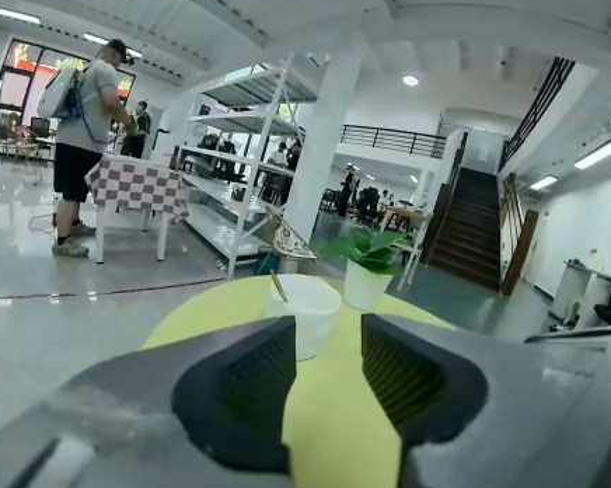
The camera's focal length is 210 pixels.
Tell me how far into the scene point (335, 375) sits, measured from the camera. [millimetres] Somewhere near 268 mm.
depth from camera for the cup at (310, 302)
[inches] Depth: 12.0 in.
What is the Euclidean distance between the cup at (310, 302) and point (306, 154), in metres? About 1.723 m apart.
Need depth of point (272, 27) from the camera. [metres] Roughly 1.831 m from the viewpoint.
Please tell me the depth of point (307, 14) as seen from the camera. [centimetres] Its depth is about 150.1 cm.
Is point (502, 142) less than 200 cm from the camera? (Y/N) N
